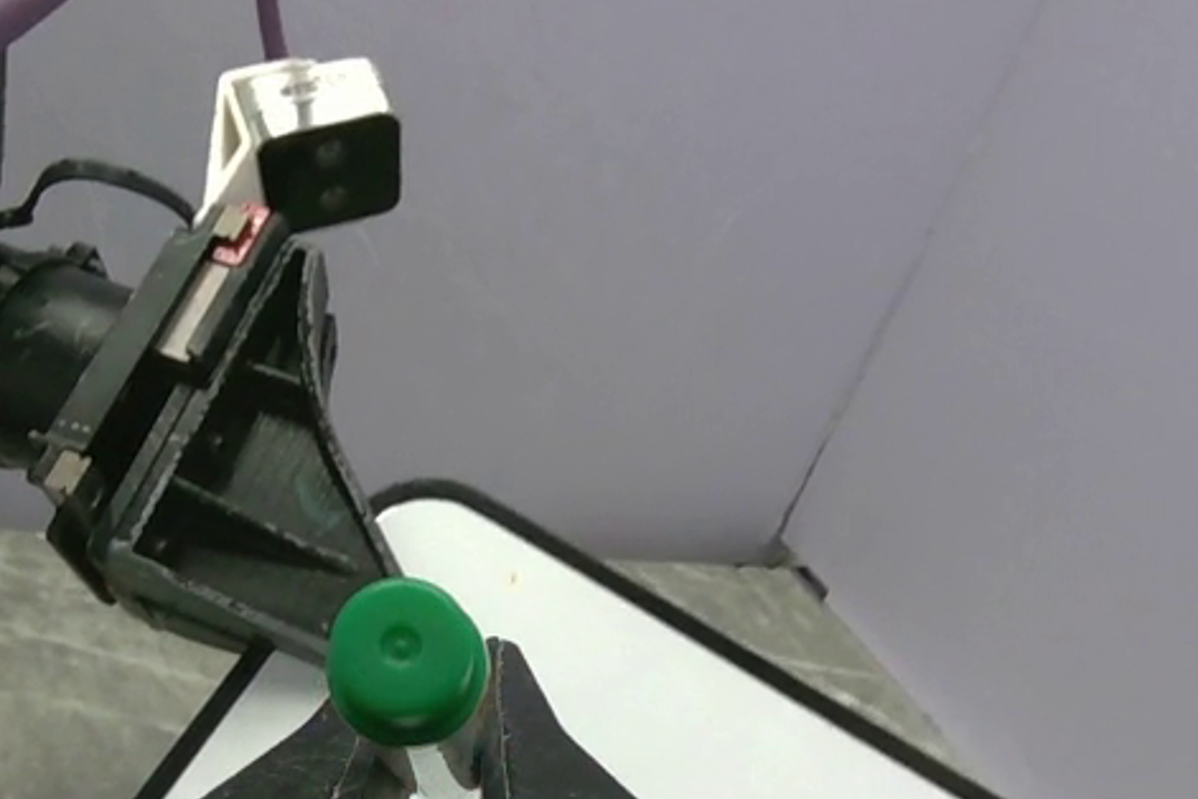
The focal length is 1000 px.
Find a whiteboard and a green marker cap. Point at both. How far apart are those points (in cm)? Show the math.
Whiteboard: at (619, 711), depth ~ 24.8 cm
Green marker cap: at (408, 673), depth ~ 6.7 cm
Gap across the image ~ 5.1 cm
Depth gap = 24.8 - 6.7 = 18.1 cm
Total distance = sqrt(gap across the image**2 + depth gap**2) = sqrt(5.1**2 + 18.1**2) = 18.8 cm
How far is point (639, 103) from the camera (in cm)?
54.9
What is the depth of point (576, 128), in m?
0.55
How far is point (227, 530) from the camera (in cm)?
24.5
